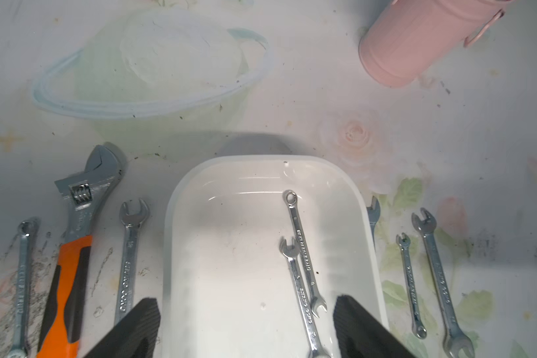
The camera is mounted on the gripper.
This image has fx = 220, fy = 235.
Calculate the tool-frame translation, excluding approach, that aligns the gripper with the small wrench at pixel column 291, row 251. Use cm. right by 4.7 cm, down by 8.5 cm
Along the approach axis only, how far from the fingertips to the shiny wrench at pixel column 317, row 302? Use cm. ~8.4 cm
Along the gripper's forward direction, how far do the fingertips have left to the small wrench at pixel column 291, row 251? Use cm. ~11.0 cm
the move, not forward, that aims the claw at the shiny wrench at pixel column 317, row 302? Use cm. right by 7.3 cm, down by 12.4 cm
